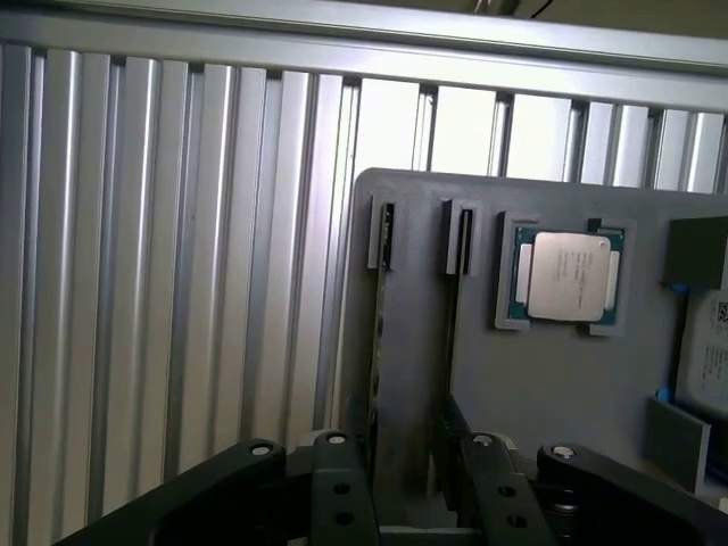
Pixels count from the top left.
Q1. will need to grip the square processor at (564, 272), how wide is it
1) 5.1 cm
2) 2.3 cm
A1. 1

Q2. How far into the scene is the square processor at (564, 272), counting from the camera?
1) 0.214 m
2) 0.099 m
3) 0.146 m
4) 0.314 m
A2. 1

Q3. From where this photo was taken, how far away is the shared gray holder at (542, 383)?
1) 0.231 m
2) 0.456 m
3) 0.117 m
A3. 1

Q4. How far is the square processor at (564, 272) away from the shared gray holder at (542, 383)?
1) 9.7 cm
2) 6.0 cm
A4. 2

